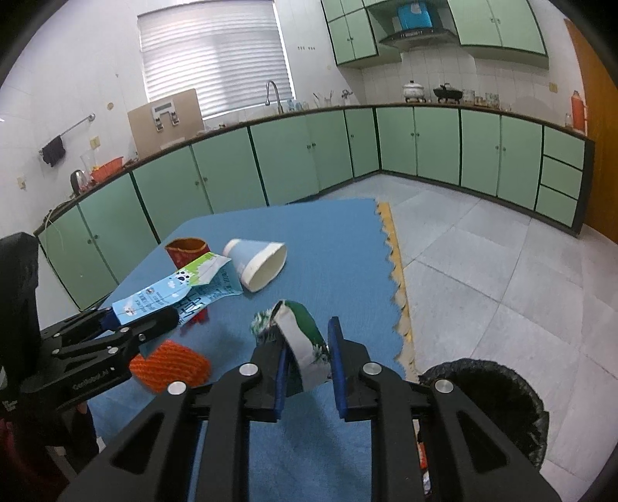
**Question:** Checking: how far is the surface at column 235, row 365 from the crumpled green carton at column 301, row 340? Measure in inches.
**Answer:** ~6.1 in

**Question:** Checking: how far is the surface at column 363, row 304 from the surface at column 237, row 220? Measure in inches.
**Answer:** ~15.7 in

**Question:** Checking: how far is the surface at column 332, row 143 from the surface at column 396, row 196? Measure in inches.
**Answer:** ~28.9 in

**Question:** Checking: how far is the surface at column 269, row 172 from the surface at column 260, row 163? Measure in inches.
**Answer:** ~4.2 in

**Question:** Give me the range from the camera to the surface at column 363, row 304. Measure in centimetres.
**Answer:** ~25.5 cm

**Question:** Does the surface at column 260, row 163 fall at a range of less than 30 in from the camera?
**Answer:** no

